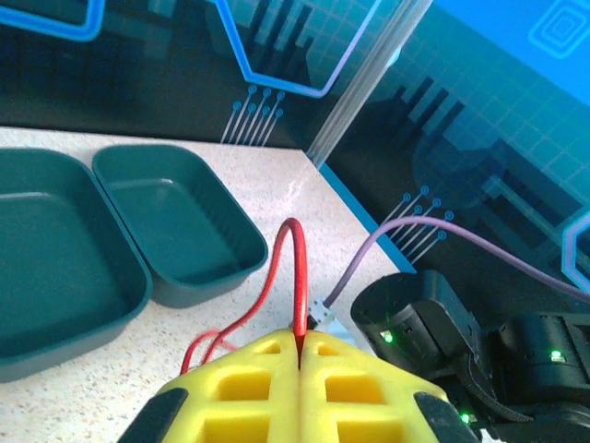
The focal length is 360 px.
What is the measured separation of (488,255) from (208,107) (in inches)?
23.26

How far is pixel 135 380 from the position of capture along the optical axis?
1.152ft

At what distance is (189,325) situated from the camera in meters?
0.420

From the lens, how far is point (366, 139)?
0.843 meters

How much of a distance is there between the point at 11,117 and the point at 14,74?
66 millimetres

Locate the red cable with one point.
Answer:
(300, 268)

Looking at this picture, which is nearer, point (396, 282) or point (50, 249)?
point (396, 282)

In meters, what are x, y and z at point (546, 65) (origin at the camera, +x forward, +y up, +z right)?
(0.584, 0.255, 0.414)

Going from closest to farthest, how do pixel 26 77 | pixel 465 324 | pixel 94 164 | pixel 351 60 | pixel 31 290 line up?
pixel 465 324, pixel 31 290, pixel 94 164, pixel 26 77, pixel 351 60

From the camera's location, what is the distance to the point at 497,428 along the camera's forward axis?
0.226 meters

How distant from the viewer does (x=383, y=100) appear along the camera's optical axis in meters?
0.801

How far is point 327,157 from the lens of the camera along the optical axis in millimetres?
927

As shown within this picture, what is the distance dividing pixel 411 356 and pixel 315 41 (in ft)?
2.034

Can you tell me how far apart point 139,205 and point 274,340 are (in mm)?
477

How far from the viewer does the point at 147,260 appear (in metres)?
0.375

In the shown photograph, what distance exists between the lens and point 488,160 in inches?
25.96

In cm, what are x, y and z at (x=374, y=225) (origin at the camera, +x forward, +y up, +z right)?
(83.2, -1.1, 18.5)

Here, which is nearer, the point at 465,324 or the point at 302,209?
the point at 465,324
